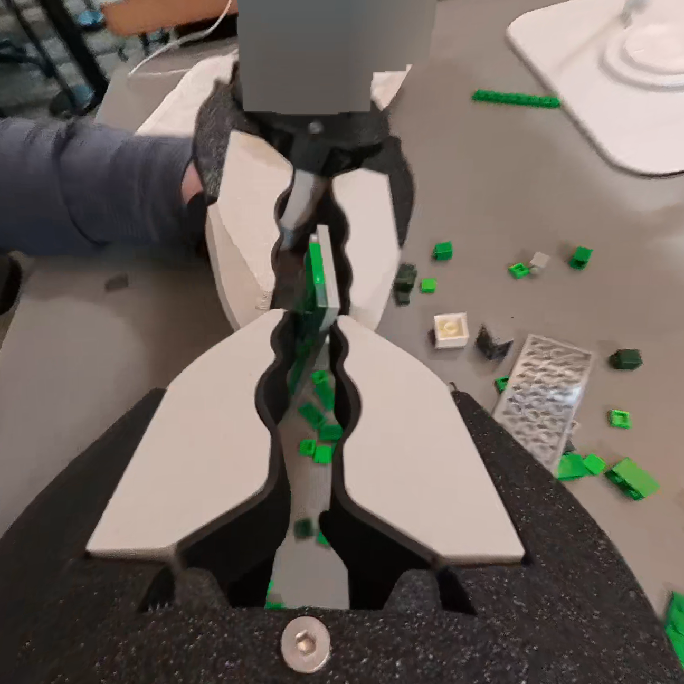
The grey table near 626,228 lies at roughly 279 mm from the camera.
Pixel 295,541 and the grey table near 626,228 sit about 269 mm from each other.
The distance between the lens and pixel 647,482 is 197 mm.
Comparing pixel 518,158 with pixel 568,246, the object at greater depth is pixel 518,158.
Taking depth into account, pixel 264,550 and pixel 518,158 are 331 mm apart.
